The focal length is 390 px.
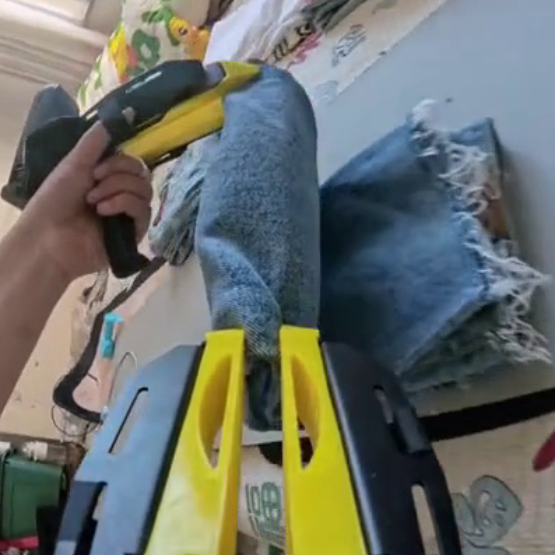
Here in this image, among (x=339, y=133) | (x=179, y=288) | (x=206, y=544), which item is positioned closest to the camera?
(x=206, y=544)

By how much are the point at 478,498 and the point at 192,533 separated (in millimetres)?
236

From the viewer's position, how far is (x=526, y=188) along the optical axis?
246 mm

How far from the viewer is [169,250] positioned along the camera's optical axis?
79.0 centimetres

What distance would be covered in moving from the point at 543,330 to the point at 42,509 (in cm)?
179.0

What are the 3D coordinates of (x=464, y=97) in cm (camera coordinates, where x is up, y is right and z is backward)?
(16.4, 16.5, -31.4)

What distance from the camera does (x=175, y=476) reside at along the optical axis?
0.226 feet

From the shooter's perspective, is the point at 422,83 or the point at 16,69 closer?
the point at 422,83

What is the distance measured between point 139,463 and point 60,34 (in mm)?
2084

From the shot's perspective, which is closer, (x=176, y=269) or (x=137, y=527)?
(x=137, y=527)

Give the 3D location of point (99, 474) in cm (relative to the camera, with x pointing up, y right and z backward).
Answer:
(-3.9, -3.6, -6.7)

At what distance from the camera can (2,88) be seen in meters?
1.741

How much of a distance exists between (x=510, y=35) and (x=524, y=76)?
2.16 inches

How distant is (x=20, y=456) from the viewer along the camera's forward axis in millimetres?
1399

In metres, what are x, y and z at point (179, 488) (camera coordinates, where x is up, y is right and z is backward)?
(-0.040, -0.019, -0.067)

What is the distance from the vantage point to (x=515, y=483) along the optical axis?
0.645 feet

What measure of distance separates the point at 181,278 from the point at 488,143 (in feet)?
2.194

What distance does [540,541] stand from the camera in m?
0.168

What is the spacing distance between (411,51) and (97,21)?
70.69 inches

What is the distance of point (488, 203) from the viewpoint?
0.741 feet

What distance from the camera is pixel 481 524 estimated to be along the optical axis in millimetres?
203

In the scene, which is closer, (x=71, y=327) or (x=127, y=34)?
(x=127, y=34)

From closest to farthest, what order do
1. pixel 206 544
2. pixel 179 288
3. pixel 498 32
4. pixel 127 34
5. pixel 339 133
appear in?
pixel 206 544, pixel 498 32, pixel 339 133, pixel 179 288, pixel 127 34
